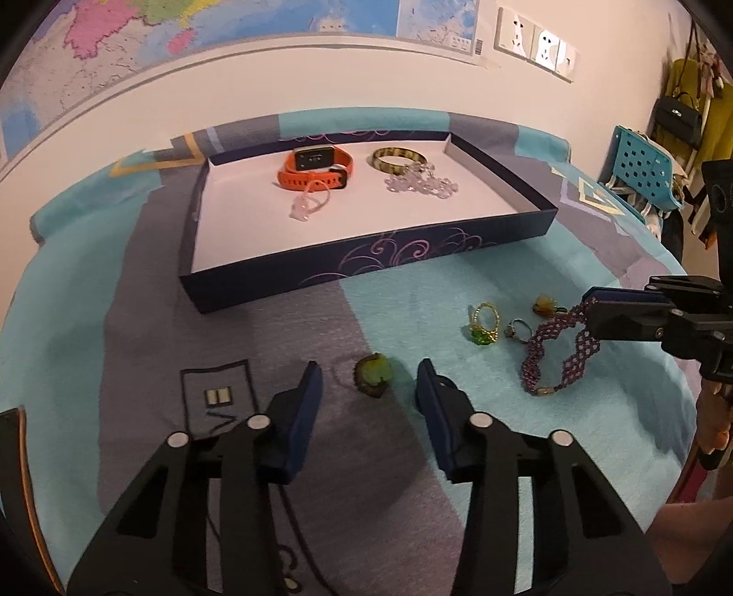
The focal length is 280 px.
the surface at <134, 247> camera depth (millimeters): 179
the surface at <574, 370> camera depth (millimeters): 107
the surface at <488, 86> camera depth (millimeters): 347
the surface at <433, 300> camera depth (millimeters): 168
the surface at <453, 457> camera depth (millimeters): 66
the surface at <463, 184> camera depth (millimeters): 273
